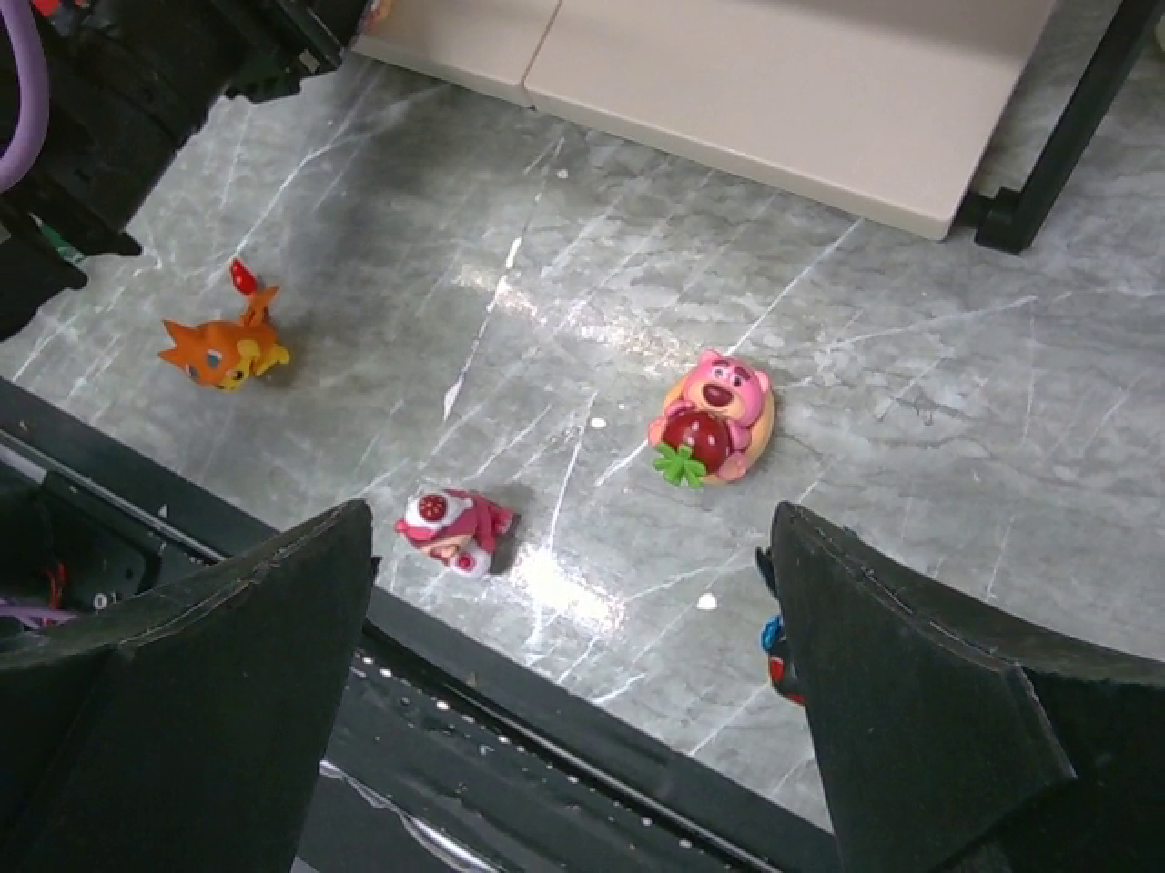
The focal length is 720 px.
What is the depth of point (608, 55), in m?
0.37
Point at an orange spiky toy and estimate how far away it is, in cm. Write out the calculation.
Pixel: (215, 353)
Edges: (187, 374), (270, 303)
Apparent size = sqrt((270 - 187)^2 + (374 - 303)^2) = 109 px
Real size: about 6.0 cm
Depth = focal length * real size / apparent size = 720 * 6.0 / 109 = 39.6 cm
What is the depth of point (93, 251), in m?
0.32
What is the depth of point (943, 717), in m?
0.07
